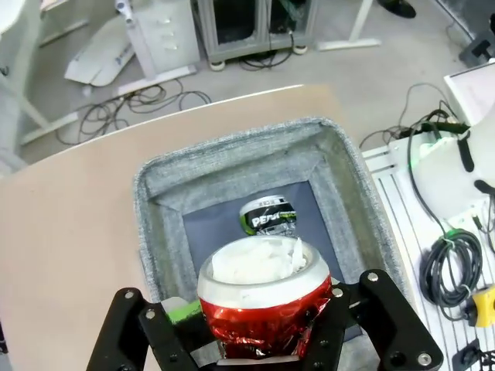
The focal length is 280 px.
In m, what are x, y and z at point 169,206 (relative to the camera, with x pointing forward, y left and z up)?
(0.315, 0.092, -0.018)

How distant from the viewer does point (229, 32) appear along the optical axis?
51.12 inches

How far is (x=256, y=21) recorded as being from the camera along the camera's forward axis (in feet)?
4.023

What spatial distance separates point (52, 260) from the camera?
307mm

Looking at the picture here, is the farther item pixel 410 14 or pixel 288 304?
pixel 410 14

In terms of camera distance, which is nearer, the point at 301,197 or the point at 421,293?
the point at 301,197

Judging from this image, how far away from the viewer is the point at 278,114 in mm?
378

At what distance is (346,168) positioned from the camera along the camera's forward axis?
29.1 cm

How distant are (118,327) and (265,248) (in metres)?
0.066

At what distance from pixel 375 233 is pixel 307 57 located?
1493 mm

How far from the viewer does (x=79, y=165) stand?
351 millimetres

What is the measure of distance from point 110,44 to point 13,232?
1.582 meters

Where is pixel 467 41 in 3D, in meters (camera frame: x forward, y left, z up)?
(1.708, -1.975, 1.340)

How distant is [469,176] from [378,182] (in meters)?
0.182

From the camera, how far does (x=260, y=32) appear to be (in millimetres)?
1287

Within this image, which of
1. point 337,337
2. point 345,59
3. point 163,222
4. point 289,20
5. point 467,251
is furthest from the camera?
point 345,59

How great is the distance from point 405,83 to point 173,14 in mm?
1389

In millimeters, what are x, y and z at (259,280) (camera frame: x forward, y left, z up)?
(89, -4, -30)

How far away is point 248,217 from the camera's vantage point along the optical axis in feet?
0.896

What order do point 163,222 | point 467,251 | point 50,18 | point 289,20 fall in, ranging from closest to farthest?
1. point 163,222
2. point 467,251
3. point 289,20
4. point 50,18

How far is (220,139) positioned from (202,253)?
0.129 m

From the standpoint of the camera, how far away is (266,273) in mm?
93

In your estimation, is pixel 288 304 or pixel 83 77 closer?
pixel 288 304
